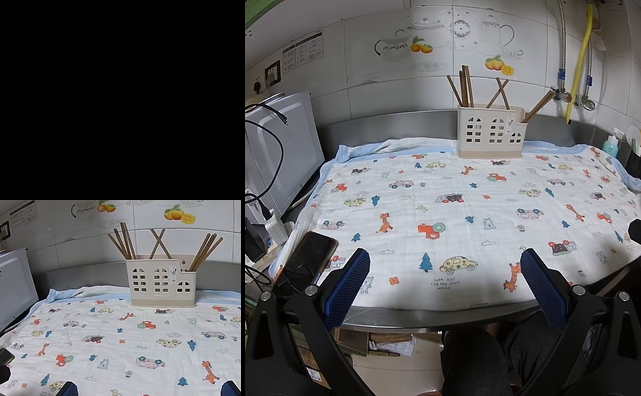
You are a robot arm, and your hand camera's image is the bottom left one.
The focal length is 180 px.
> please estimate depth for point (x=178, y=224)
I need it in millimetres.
533 millimetres
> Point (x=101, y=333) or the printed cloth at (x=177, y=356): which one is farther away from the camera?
Point (x=101, y=333)
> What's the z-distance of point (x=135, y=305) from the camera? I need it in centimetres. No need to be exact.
54 centimetres
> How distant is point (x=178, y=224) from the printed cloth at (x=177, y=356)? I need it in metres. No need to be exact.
0.43 metres
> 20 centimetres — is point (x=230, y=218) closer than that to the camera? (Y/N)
N
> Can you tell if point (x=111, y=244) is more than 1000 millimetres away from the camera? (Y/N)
N
